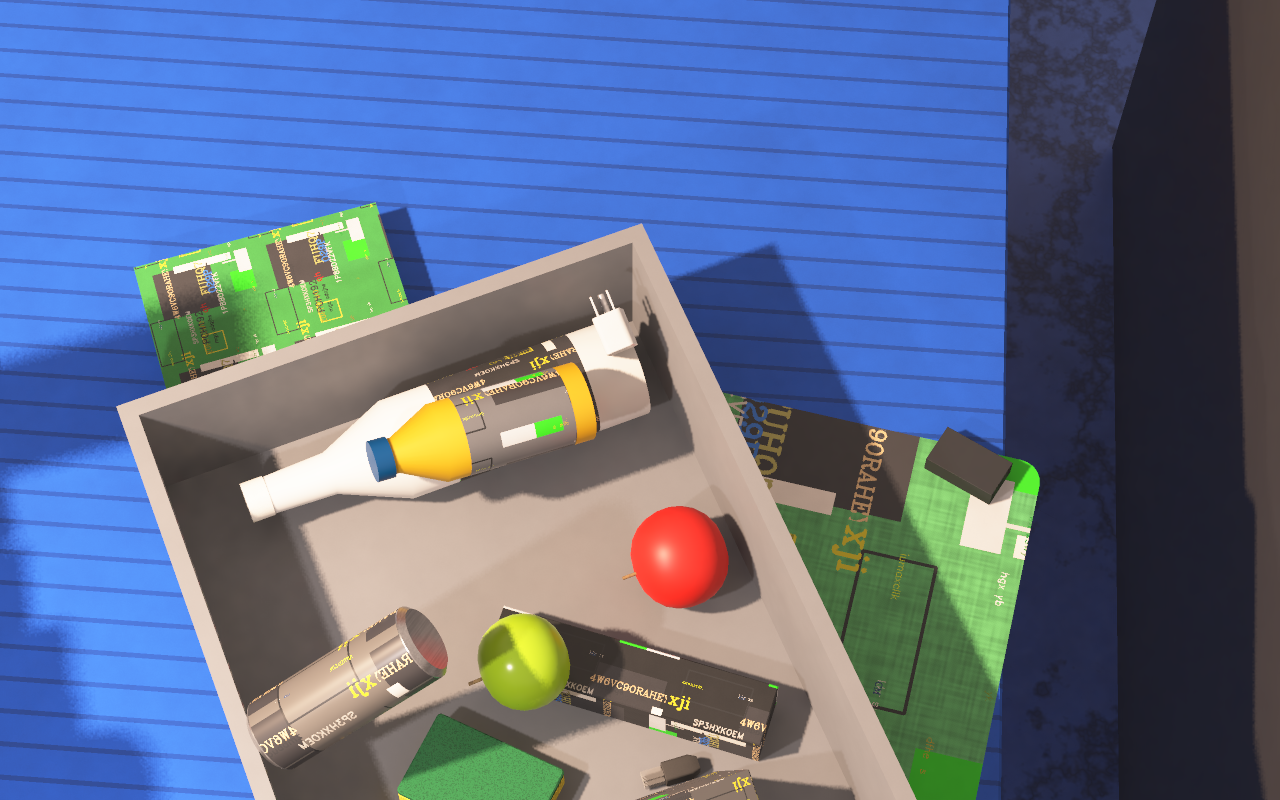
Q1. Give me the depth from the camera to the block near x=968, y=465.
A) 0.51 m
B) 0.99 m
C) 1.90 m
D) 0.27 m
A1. C) 1.90 m

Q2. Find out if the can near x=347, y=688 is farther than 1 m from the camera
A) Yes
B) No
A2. A) Yes

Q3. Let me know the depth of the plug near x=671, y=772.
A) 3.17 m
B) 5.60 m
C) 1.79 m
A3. C) 1.79 m

